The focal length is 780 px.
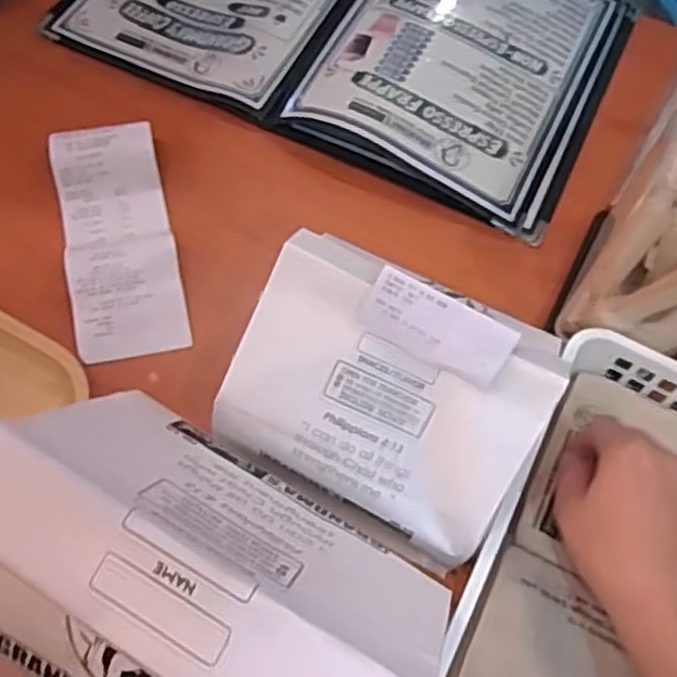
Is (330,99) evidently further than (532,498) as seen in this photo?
Yes

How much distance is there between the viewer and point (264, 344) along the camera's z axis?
1.424 feet

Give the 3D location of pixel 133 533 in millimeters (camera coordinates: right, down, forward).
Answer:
(-82, 78, 310)

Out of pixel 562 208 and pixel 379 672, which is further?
pixel 562 208

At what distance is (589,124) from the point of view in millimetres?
679

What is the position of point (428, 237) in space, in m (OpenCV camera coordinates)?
(0.068, -0.079, 0.599)

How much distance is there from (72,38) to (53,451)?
1.507ft

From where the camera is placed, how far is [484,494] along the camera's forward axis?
1.397ft

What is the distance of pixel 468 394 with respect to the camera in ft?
1.39

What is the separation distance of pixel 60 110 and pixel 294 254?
0.30 m

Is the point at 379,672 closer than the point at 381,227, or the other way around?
the point at 379,672

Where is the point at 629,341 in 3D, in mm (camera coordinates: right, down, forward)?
(189, 1, 523)

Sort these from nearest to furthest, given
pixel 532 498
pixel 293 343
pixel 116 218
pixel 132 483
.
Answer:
1. pixel 132 483
2. pixel 293 343
3. pixel 532 498
4. pixel 116 218

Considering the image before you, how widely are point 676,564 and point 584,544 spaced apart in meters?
0.04

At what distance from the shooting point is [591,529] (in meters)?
0.42

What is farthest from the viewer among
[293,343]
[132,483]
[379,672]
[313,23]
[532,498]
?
[313,23]

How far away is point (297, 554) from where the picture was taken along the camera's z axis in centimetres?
36.2

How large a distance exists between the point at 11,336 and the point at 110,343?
6.5cm

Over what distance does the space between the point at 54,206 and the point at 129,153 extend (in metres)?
0.07

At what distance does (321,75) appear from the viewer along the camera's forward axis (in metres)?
0.64

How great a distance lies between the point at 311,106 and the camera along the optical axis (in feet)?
2.05

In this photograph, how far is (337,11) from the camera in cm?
68.3

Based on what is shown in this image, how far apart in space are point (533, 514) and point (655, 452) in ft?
0.31
